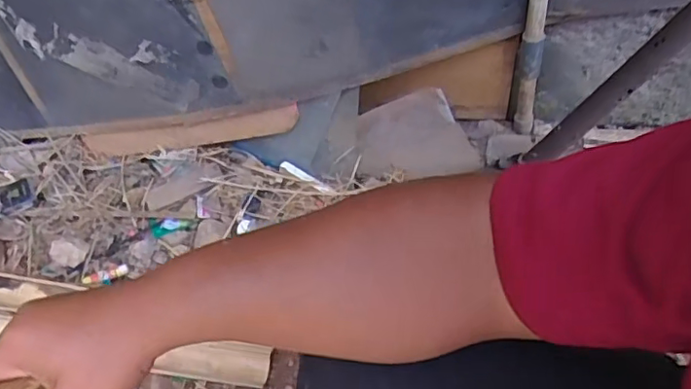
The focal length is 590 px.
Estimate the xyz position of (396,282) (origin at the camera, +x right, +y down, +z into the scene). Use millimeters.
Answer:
(32, 54, 364)

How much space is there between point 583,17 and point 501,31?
134mm

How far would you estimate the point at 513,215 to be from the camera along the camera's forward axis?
33.1cm

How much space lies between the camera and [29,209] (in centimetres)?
109.1

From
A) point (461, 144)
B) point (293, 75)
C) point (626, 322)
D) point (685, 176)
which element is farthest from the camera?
point (461, 144)

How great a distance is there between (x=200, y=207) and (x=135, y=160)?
0.617 feet

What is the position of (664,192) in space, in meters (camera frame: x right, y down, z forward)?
(0.150, -0.001, 0.277)

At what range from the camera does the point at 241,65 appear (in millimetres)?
959

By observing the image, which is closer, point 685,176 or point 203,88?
point 685,176

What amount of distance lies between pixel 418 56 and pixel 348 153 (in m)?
0.200

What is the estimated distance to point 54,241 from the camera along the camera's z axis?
101.6 centimetres

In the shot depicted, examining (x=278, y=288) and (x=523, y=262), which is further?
(x=278, y=288)

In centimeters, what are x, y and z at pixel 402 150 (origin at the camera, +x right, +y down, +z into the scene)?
(10.3, -8.0, 106.8)

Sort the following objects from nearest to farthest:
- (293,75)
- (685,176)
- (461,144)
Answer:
(685,176) < (293,75) < (461,144)

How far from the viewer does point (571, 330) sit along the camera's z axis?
1.100 ft

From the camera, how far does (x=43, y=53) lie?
3.412ft

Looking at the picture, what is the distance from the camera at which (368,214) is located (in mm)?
374

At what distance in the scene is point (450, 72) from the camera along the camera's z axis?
103.9 cm

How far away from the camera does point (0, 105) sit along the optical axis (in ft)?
3.802

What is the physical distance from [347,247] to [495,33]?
29.82 inches

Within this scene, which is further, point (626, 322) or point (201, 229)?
point (201, 229)

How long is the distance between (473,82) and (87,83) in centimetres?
69.6

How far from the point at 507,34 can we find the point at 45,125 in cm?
90.0
